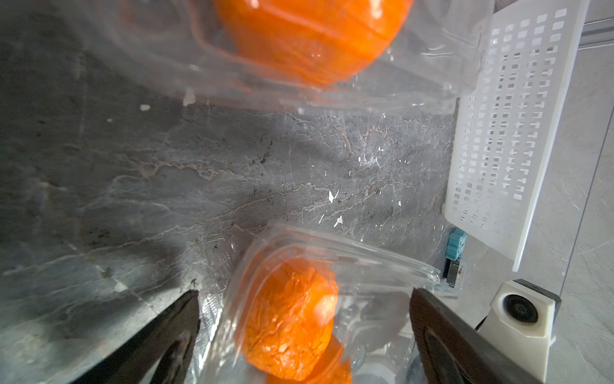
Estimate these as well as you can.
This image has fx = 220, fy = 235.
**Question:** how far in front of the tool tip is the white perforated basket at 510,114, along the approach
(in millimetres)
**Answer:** Estimated 210 millimetres.

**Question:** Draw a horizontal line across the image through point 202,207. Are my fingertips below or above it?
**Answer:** The fingertips appear below point 202,207 in the image.

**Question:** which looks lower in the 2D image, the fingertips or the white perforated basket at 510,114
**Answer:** The fingertips are lower in the 2D image.

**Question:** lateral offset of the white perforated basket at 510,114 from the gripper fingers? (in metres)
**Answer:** Just about 0.25 metres to the right.

